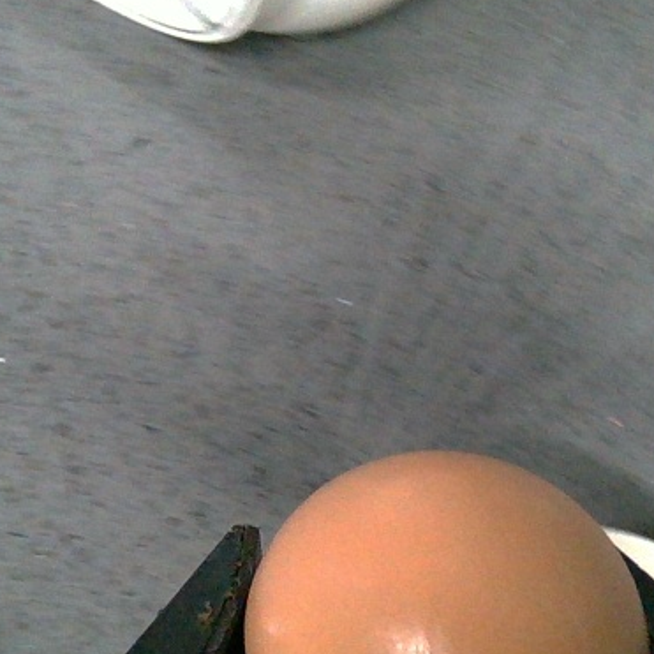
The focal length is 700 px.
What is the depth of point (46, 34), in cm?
27.0
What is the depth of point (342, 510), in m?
0.077
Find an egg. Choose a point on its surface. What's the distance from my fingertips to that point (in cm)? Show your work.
Where the fingertips would meet: at (394, 548), depth ~ 10.0 cm
Egg: at (446, 633), depth ~ 6.6 cm
Forward = object depth - fingertip depth = 6.6 - 10.0 = -3.4 cm
Right of the fingertips ~ 0.2 cm
Down from the fingertips ~ 0.0 cm
Distance = sqrt(forward**2 + right**2 + down**2) = sqrt((-3.4)**2 + 0.2**2 + 0.0**2) = 3.4 cm
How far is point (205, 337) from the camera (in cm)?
23.5
